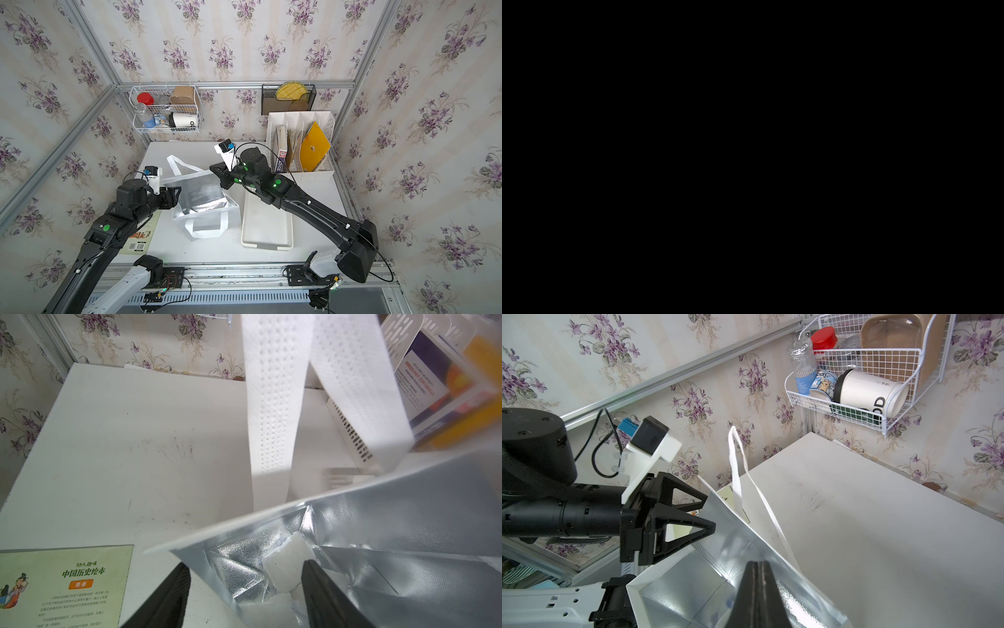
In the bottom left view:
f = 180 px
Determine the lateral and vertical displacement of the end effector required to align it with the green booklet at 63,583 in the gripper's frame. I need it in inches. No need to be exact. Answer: Approximately 11 inches to the left and 7 inches down.
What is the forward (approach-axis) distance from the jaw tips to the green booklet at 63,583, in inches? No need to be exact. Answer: Approximately 4 inches.
